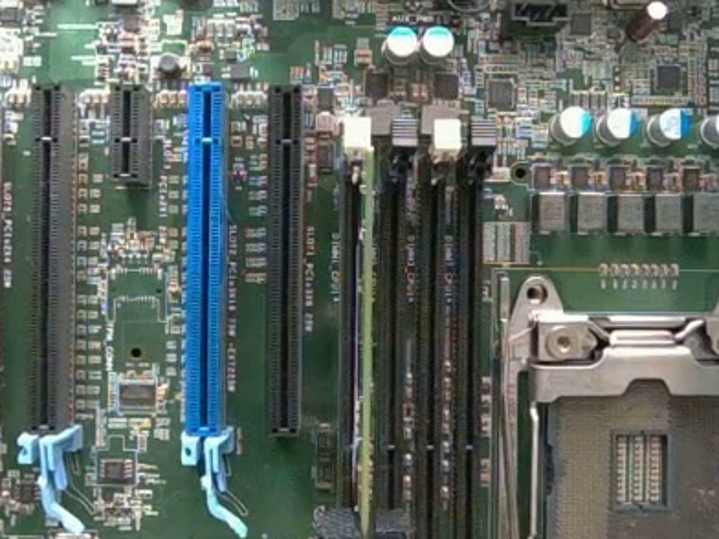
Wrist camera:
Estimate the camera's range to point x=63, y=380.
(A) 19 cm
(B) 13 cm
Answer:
(A)
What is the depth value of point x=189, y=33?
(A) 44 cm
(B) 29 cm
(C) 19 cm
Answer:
(C)
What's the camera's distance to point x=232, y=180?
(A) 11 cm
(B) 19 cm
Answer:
(B)
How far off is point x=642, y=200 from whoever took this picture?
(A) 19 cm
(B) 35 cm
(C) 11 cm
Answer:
(A)
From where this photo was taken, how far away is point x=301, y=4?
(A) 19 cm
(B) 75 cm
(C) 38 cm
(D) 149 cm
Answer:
(A)
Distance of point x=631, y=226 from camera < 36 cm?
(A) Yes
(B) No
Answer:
(A)
